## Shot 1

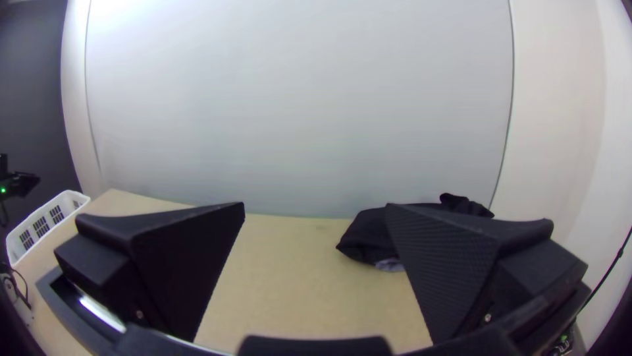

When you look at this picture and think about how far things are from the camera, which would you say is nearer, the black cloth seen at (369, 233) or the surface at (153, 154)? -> the black cloth seen at (369, 233)
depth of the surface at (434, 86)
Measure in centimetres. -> 55.0 cm
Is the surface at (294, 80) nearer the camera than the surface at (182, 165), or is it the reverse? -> the surface at (294, 80)
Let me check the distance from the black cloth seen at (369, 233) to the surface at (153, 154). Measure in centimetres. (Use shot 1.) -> 82.2 cm
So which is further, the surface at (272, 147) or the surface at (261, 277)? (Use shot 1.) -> the surface at (272, 147)
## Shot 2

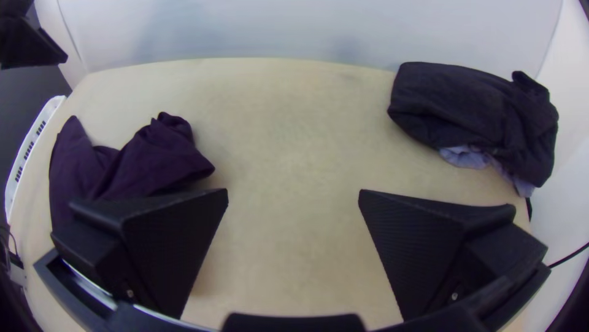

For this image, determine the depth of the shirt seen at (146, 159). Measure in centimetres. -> 19.1 cm
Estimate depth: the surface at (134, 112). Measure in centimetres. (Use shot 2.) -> 29.7 cm
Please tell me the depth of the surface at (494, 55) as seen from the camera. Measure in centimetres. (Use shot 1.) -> 48.7 cm
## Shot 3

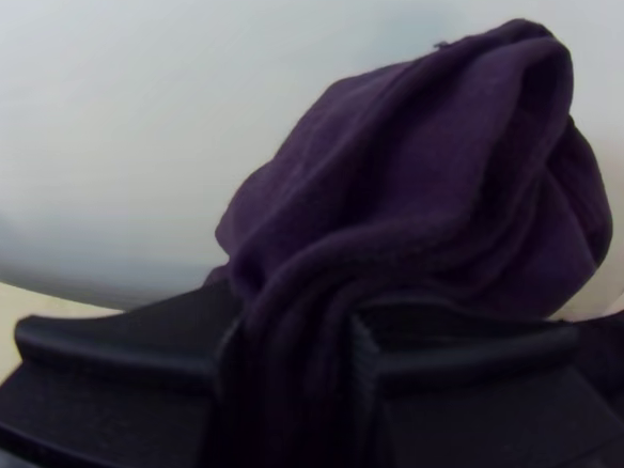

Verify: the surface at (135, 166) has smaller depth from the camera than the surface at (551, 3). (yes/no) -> no
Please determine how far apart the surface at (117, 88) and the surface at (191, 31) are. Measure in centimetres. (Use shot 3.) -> 10.5 cm
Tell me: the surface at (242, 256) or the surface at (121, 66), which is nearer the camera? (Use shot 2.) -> the surface at (242, 256)
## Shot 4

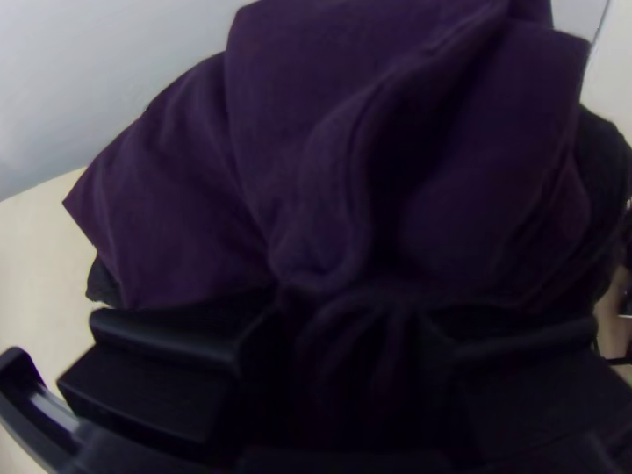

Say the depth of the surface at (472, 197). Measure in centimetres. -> 6.5 cm
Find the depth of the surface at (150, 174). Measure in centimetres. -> 11.6 cm
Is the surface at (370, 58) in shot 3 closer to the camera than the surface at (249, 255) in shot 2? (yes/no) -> no
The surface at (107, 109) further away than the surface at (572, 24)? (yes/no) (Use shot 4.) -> yes
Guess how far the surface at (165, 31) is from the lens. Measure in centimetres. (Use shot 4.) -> 25.2 cm
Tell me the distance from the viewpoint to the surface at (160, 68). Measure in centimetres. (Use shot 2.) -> 37.9 cm
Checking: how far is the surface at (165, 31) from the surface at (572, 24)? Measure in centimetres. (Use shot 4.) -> 51.0 cm
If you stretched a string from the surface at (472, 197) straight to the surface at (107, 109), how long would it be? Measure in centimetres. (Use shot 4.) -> 48.8 cm
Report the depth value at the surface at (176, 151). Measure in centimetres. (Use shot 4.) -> 11.5 cm
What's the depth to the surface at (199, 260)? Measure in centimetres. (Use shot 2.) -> 7.2 cm
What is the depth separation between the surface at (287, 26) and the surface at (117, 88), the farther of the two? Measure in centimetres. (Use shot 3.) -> 5.0 cm
